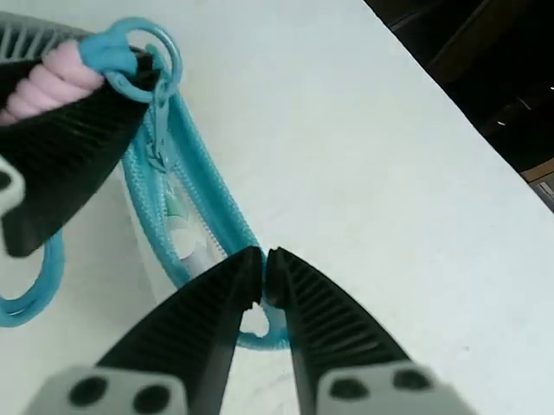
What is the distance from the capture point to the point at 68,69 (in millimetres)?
100

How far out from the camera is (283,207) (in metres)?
0.344

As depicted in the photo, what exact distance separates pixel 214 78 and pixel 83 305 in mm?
223

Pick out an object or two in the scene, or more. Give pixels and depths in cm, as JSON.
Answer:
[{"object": "pouch", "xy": [217, 203], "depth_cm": 15.4}]

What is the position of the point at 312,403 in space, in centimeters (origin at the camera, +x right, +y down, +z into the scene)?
(0.5, 3.9, 7.9)

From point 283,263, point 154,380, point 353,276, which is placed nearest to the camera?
point 154,380

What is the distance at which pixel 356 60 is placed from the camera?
401 mm

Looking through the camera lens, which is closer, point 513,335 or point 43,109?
point 43,109

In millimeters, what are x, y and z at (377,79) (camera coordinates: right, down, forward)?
(94, -132, 400)

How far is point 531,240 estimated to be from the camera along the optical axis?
0.387m

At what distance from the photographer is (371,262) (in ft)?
1.140

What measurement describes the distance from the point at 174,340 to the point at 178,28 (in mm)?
349

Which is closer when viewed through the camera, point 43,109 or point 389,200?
point 43,109

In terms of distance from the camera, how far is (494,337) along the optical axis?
35.2cm

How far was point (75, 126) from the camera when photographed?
9.8 centimetres

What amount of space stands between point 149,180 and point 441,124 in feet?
1.117

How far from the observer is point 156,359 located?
0.087 meters

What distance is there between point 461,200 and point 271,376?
0.243 metres
